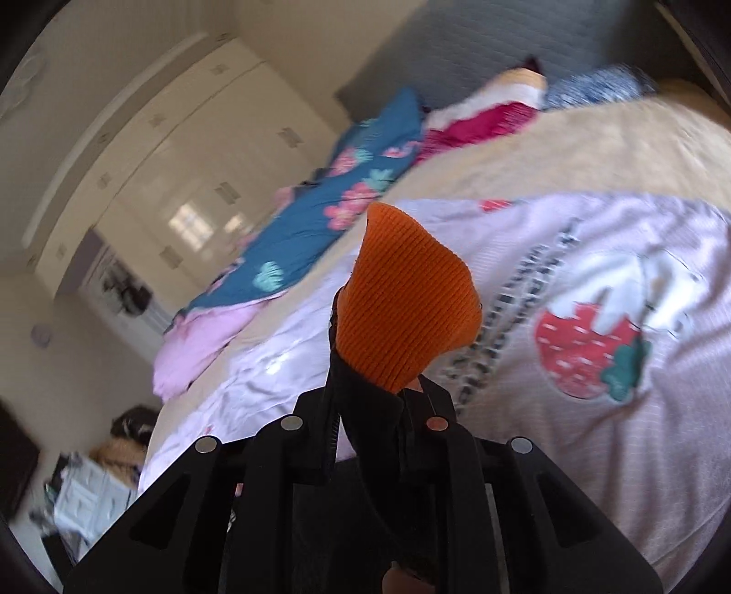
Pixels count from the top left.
(1) Which one is closer to the lens, the surface at [174, 445] or the surface at [325, 353], in this image?
Solution: It's the surface at [325, 353].
(2) hey which is further back, the surface at [220, 247] or the surface at [337, 332]
Solution: I think the surface at [220, 247].
(3) Which is further into the scene, the surface at [532, 114] or the surface at [417, 315]?
Solution: The surface at [532, 114].
(4) Quick check: how far is the surface at [417, 315] from the surface at [532, 114]?
Solution: Close to 815 mm.
